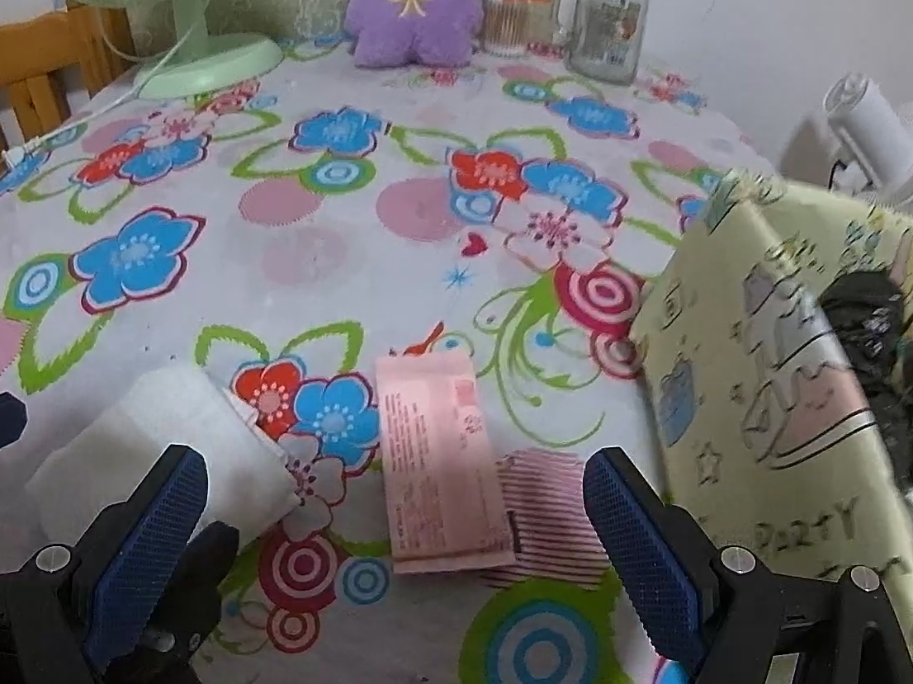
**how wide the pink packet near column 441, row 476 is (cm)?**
3.8 centimetres

